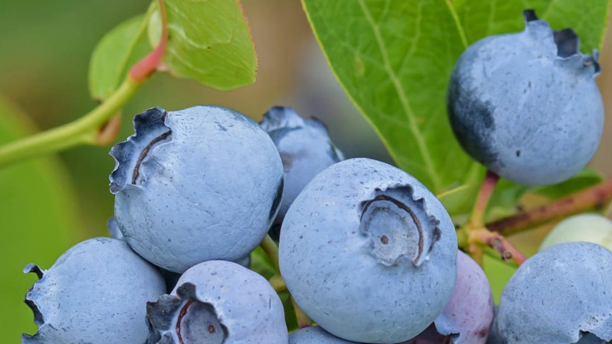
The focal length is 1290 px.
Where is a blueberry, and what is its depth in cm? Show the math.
Position in the image: (369, 252)
Endpoints: (320, 173), (417, 333)
Size in pixels = √((417 − 320)² + (333 − 173)²) = 187 px
Physical size ≈ 1.5 cm
Distance = focal length × physical size / size in pixels = 1290 × 1.5 / 187 = 10.3 cm
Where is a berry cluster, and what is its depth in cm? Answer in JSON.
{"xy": [342, 285], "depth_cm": 10.1}
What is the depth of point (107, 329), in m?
0.105
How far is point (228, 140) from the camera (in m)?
0.105
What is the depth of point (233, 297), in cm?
10.1
